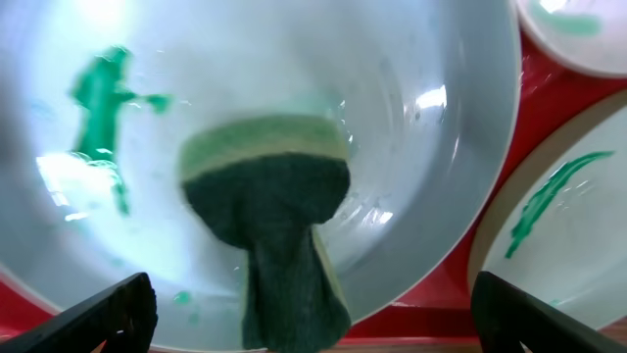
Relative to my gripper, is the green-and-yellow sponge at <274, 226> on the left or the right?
left

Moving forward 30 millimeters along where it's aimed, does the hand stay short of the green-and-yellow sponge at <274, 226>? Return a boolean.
false

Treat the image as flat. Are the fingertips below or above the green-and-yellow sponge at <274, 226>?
below

